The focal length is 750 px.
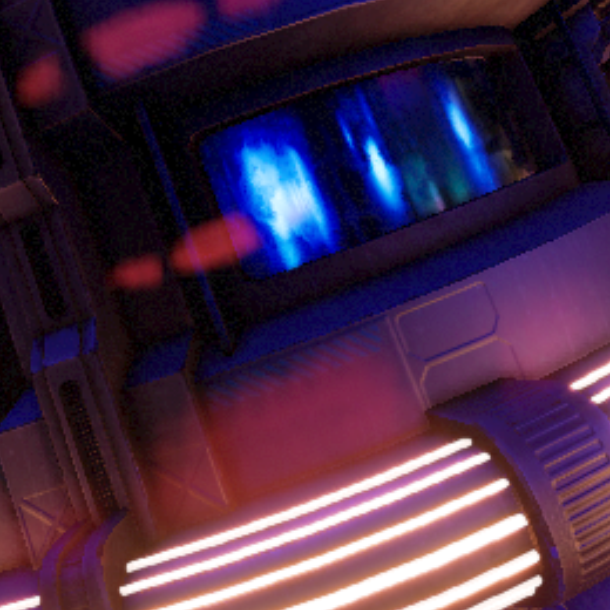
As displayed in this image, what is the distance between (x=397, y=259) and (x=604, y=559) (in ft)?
6.12

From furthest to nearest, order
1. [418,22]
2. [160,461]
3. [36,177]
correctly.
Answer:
1. [418,22]
2. [160,461]
3. [36,177]

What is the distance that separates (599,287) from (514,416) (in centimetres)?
140

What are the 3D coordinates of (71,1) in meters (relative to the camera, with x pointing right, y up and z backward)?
(-1.36, 1.77, -4.00)

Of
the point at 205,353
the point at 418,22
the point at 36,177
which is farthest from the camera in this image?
the point at 418,22

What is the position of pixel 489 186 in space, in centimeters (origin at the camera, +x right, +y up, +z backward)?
(129, 89, -560)

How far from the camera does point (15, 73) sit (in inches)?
155

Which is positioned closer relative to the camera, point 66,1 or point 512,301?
point 66,1

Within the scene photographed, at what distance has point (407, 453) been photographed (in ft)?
13.4

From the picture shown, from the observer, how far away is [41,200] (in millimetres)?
3985

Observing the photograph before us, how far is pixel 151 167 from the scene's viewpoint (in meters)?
4.62

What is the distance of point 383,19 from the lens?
4644 mm

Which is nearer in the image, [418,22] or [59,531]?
[59,531]

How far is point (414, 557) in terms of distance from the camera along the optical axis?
143 inches

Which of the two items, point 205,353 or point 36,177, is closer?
point 36,177

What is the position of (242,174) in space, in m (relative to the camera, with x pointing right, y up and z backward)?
(-0.42, 0.88, -4.92)

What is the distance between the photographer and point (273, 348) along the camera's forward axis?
13.9 ft

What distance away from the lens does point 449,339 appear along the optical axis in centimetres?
438

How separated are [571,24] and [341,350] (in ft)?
14.8

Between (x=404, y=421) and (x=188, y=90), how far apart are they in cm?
223

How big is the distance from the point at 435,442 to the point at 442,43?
9.19 ft

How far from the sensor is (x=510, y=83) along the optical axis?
20.9ft

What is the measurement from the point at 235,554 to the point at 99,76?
256 cm
